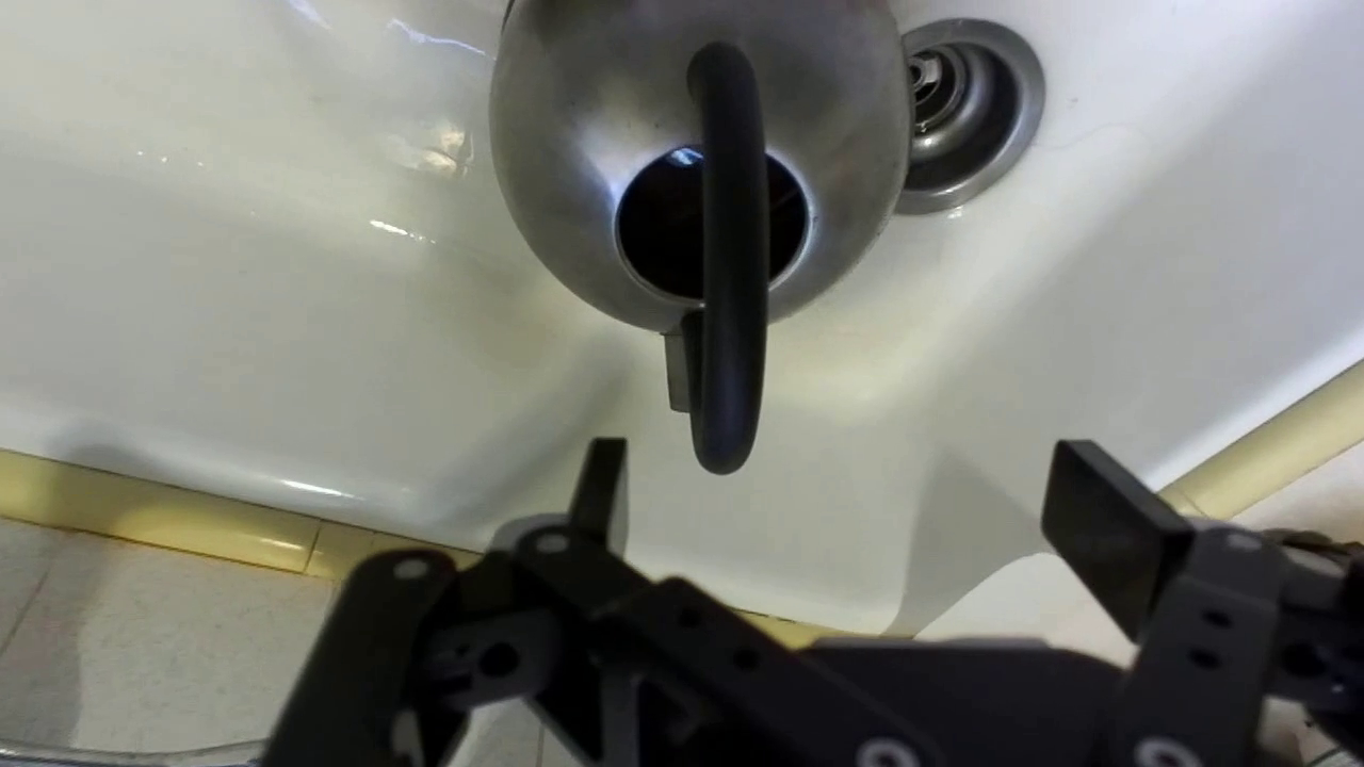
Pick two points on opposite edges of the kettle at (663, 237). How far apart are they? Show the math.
Real span: about 14.9 cm
Edge pixels: (524, 237), (875, 237)
Span in the image = 875 - 524 = 351 px
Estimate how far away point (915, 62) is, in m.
0.401
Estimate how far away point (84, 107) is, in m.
0.388
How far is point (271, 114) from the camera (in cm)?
39.3
